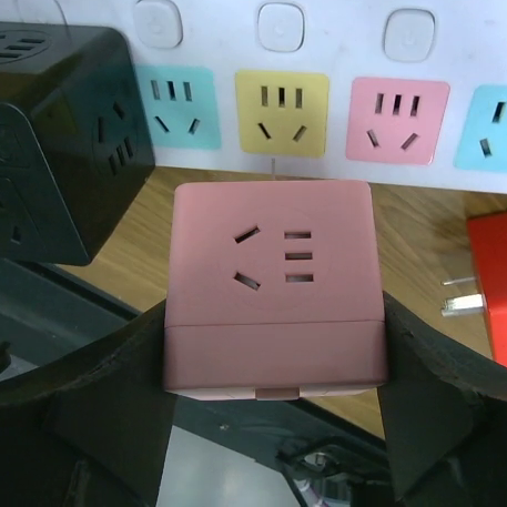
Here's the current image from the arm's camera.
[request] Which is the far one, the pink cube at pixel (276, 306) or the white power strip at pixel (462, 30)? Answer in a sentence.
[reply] Looking at the pink cube at pixel (276, 306) and the white power strip at pixel (462, 30), the one further back is the white power strip.
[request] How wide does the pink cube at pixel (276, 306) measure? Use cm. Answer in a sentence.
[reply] The estimated width of the pink cube at pixel (276, 306) is 5.8cm.
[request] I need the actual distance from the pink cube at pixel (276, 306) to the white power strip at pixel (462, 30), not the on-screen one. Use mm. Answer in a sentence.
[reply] The straight-line distance between the pink cube at pixel (276, 306) and the white power strip at pixel (462, 30) is 105mm.
